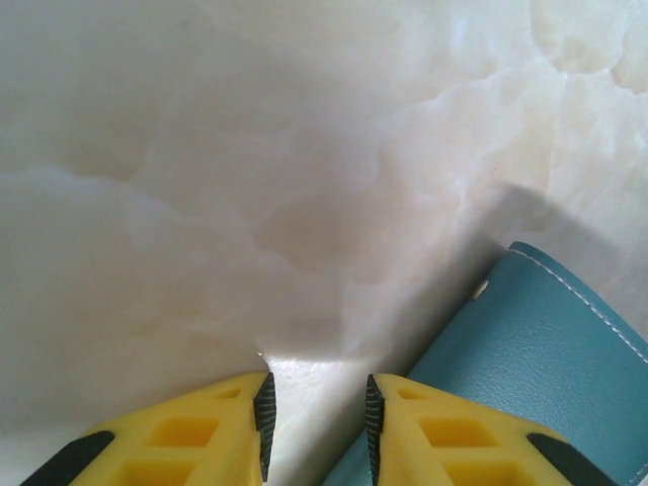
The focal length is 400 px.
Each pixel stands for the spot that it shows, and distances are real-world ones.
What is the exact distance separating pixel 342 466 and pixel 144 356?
6.2cm

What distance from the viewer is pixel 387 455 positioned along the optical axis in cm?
7.0

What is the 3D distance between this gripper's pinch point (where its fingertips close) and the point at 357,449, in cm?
2.4

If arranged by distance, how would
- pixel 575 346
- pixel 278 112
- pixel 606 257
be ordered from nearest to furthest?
pixel 278 112 < pixel 575 346 < pixel 606 257

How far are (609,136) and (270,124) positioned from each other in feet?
0.338

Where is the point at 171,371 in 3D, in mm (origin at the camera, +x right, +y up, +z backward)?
(-29, -25, -80)

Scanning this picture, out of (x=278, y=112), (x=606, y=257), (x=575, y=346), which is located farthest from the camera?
(x=606, y=257)

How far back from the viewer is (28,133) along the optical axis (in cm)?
5.6

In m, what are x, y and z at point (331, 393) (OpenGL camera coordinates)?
(0.004, -0.038, -0.103)

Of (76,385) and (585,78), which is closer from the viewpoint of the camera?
(76,385)

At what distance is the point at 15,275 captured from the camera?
0.062m

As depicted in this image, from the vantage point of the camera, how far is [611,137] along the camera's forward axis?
115 millimetres

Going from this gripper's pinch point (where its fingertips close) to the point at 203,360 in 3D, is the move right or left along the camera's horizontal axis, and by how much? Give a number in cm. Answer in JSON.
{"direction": "left", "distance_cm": 2.4}

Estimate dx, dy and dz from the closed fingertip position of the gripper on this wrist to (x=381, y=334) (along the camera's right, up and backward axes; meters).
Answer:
(0.016, 0.012, -0.009)

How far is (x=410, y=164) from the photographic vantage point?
0.285 feet

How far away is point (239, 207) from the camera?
7.3 cm

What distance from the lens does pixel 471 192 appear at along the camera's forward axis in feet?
0.322

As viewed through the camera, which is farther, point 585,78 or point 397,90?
point 585,78

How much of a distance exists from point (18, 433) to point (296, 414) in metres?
0.057

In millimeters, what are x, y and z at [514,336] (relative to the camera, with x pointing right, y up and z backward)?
(47, -21, -94)

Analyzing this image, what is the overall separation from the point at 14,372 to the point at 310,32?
0.251 ft

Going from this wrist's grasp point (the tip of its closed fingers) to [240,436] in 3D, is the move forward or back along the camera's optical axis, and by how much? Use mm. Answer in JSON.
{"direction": "back", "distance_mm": 31}

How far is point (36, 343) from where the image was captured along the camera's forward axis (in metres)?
0.067

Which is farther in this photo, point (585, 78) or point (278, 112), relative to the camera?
point (585, 78)

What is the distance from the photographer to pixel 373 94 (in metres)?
0.077

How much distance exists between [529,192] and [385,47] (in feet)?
0.198

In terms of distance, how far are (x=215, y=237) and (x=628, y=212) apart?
139 millimetres
